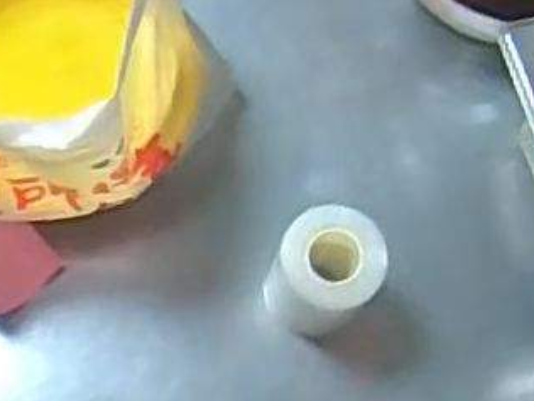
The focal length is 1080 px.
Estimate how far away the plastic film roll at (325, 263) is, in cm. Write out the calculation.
Opposite edges: (320, 205), (320, 338)
Physical size ~ 7.5 cm
Apparent size = 338 - 205 = 133 px
Depth = focal length * physical size / apparent size = 1080 * 7.5 / 133 = 60.9 cm
